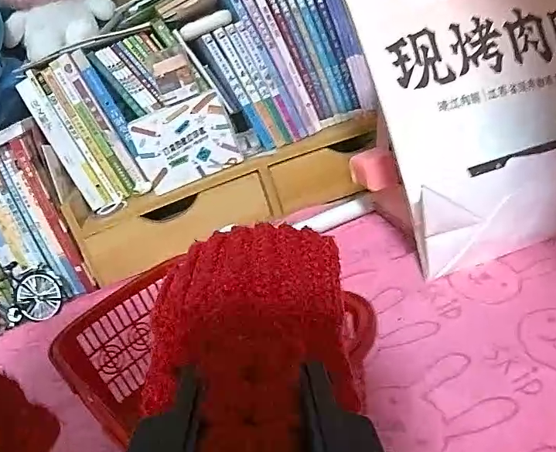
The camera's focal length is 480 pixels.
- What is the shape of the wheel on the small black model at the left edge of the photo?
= The wheel is round.
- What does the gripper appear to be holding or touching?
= A red knitted item
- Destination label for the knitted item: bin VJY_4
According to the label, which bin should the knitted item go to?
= Bin VJY_4
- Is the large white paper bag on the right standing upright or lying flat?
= The white paper bag is standing upright.
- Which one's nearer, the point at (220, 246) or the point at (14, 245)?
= point at (220, 246)
